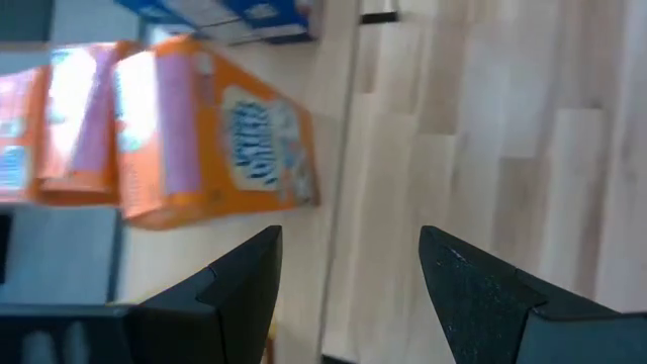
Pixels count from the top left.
What's the straight-line gap from fingertip to the blue box at (x=279, y=21)? A rough figure will do. Answer in a sentence.
The gap is 17 cm.
How far forward until the jaws are level with the orange cereal box at (x=23, y=86)? A rough figure will do. Tell me briefly.
About 7 cm.
In the gripper's own coordinates, how far up or down is the orange cereal box at (x=23, y=86) from its approach axis? A rough figure will do. Tell me briefly.
5 cm up.
Would lining up on the orange cereal box at (x=23, y=86) mean heading right? Write 1 for yes and 0 for no.
0
